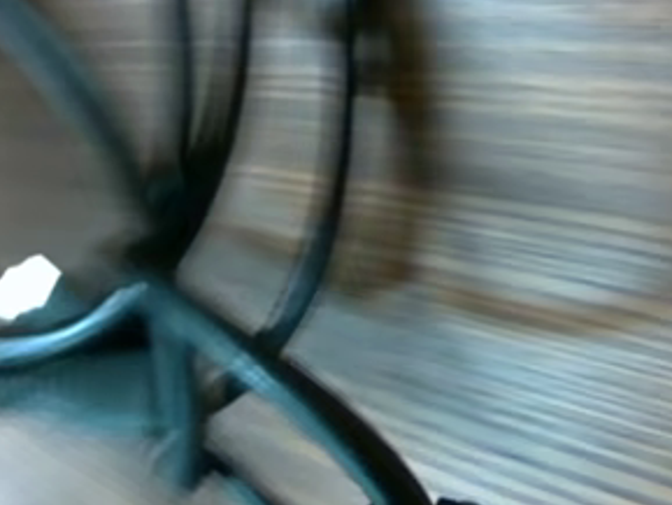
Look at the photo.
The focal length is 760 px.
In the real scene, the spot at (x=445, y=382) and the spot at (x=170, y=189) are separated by 3.0 inches, point to point.
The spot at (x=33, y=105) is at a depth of 7.9 inches.
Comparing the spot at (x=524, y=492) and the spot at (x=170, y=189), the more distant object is the spot at (x=170, y=189).
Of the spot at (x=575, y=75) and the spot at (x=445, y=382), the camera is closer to the spot at (x=575, y=75).
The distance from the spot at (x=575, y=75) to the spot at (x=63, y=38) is 4.9 inches.
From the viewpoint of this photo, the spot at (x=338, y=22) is 5.0 inches away.
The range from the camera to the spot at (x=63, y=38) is 7.1 inches.
